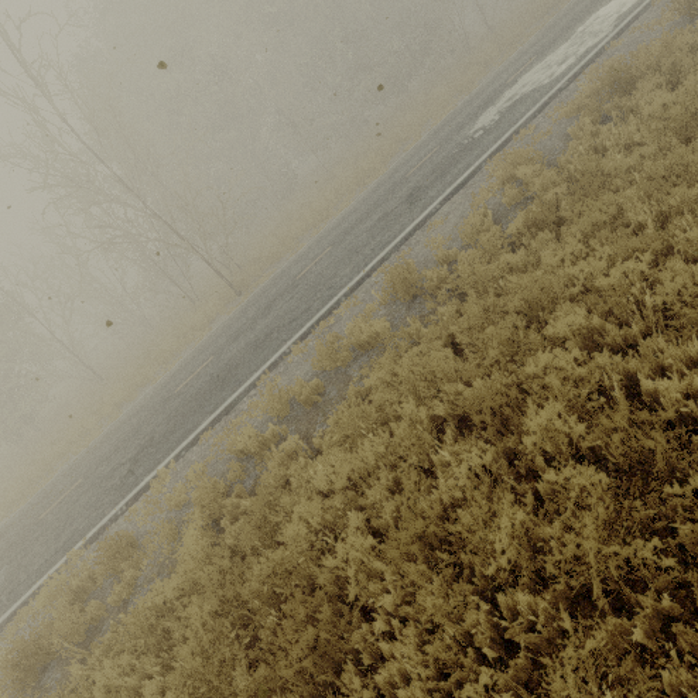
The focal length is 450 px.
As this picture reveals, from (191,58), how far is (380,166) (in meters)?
13.8

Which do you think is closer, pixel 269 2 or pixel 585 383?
pixel 585 383

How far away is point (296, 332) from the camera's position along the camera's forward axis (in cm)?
1075

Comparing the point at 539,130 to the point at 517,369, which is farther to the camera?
the point at 539,130

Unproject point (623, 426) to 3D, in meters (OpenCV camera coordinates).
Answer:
(2.24, 0.62, 3.75)

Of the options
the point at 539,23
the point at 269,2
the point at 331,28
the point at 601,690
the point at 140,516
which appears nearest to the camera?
the point at 601,690

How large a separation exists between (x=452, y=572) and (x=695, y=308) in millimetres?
3293

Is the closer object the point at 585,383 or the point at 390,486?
the point at 585,383

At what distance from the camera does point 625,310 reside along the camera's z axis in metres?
5.03

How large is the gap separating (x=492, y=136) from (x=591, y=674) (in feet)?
40.3

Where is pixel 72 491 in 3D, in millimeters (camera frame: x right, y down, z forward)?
(-7683, 3922, 12590)

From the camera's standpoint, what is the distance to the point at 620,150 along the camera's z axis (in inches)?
299

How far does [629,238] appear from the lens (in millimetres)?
5726

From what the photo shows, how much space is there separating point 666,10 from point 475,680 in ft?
49.5

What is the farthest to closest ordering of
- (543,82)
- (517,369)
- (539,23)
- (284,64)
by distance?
(284,64) → (539,23) → (543,82) → (517,369)

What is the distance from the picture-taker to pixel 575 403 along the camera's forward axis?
4.42 m

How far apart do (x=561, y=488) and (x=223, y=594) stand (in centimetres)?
392

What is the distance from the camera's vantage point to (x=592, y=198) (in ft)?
21.8

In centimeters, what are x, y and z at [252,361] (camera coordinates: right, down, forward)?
(-240, 28, 1115)

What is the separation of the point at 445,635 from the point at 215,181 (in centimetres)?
3466

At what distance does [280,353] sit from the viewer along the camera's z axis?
10.4 meters

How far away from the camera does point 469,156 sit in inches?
477

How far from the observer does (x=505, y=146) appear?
11.3m
